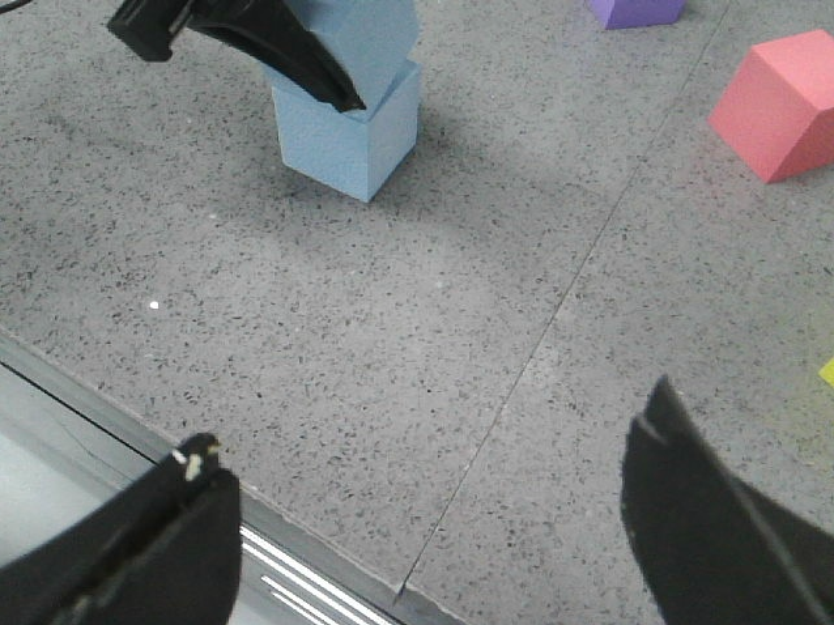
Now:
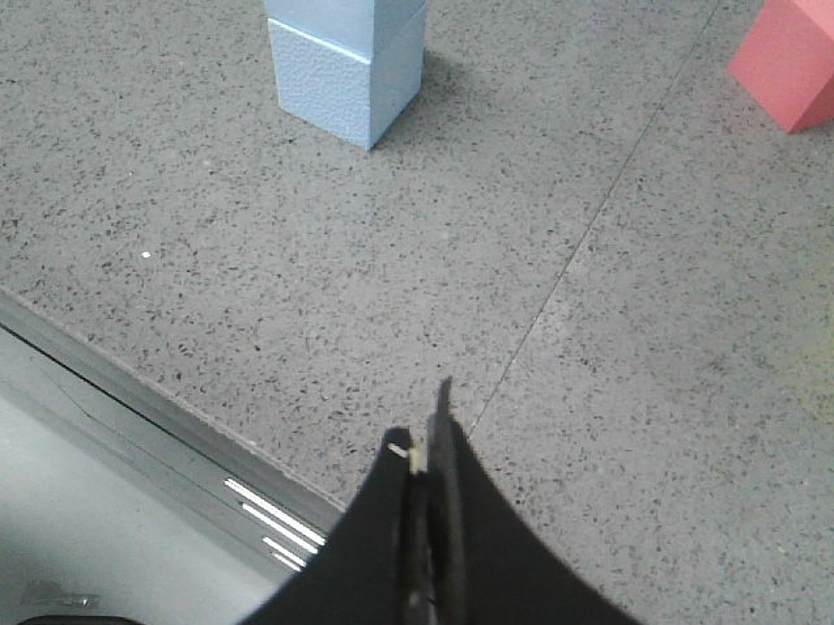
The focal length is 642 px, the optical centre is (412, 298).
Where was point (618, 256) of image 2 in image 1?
[605, 304]
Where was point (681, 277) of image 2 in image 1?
[665, 323]
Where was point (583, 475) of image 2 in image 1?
[572, 518]
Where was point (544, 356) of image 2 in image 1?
[534, 401]
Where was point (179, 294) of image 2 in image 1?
[185, 343]
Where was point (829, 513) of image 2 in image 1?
hidden
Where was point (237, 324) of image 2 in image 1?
[240, 372]
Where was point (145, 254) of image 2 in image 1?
[153, 304]
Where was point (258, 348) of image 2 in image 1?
[260, 395]
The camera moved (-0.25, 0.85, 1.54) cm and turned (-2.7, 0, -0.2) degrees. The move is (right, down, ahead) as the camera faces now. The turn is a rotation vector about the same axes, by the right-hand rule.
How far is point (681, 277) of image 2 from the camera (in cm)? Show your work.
Same point in image 1: (665, 323)
Lens distortion: small
Without the rotation = (665, 323) rotated by (2.7, 0, 0.2) degrees = (665, 294)
Disparity in y = 294 - 277 = 17 px
Pixels from centre = 294 - 298 = -4 px
Depth = (focal length · move down - pixels from centre · move ahead) / disparity = (642 · 0.85 - (-4) · 1.54) / 17 = (545.7 - (-6.16)) / 17 = 551.86 / 17 = 32.5 cm
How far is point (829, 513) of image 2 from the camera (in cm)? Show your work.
Same point in image 1: hidden, so can't triangulate
Estimated depth ≈ 27.5 cm
